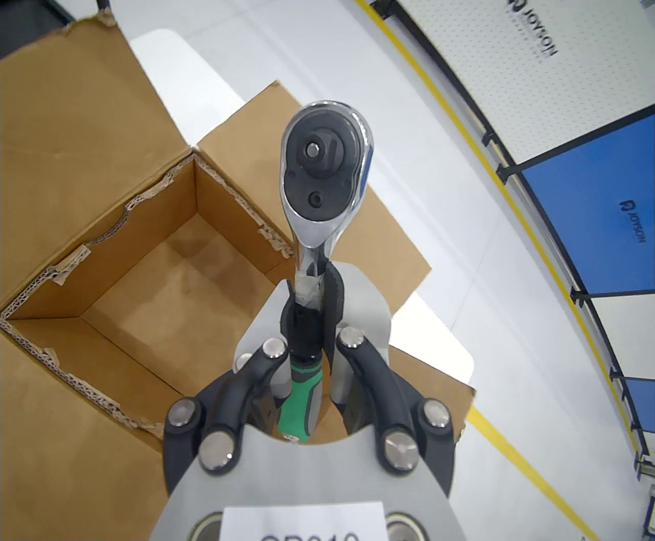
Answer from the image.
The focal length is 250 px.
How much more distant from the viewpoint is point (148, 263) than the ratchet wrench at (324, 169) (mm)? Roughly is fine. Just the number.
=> 259
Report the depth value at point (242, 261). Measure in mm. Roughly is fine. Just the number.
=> 400
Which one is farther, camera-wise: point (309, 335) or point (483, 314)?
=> point (483, 314)
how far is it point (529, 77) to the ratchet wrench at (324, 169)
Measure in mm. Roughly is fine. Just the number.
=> 2196
